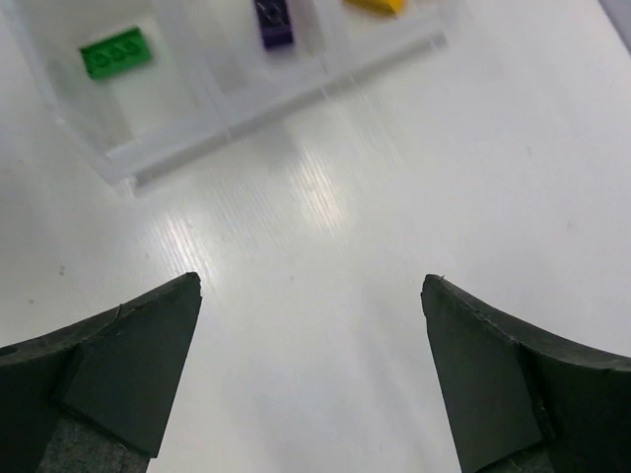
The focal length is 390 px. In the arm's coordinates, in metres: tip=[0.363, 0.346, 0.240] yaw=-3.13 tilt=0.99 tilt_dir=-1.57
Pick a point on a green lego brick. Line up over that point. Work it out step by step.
Green lego brick: pixel (121, 51)
Spot straight below the gripper: (318, 279)
Offset right in the image ~ -0.194 m
Offset up in the image ~ 0.223 m
Image right, in the arm's axes = (cos(yaw), sin(yaw)) = (cos(-3.13), sin(-3.13)) = (-1.000, -0.012)
Image up, in the arm's axes = (-sin(yaw), cos(yaw)) = (0.012, -1.000)
Move = offset right * image right + offset up * image up = -0.194 * (-1.000, -0.012) + 0.223 * (0.012, -1.000) = (0.197, -0.221) m
Target = tip + move = (0.363, 0.346) + (0.197, -0.221) = (0.560, 0.125) m
Length of the move = sqrt(0.197**2 + (-0.221)**2) = 0.296 m
Already lined up (within 0.02 m)? 0.296 >= 0.02, so no
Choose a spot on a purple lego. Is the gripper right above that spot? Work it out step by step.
Purple lego: pixel (272, 17)
Spot straight below the gripper: (318, 279)
Offset right in the image ~ -0.042 m
Offset up in the image ~ 0.241 m
Image right, in the arm's axes = (cos(yaw), sin(yaw)) = (cos(-3.13), sin(-3.13)) = (-1.000, -0.012)
Image up, in the arm's axes = (-sin(yaw), cos(yaw)) = (0.012, -1.000)
Move = offset right * image right + offset up * image up = -0.042 * (-1.000, -0.012) + 0.241 * (0.012, -1.000) = (0.045, -0.240) m
Target = tip + move = (0.363, 0.346) + (0.045, -0.240) = (0.408, 0.106) m
Length of the move = sqrt(0.045**2 + (-0.240)**2) = 0.244 m
Lined up (within 0.02 m)? 0.244 >= 0.02, so no
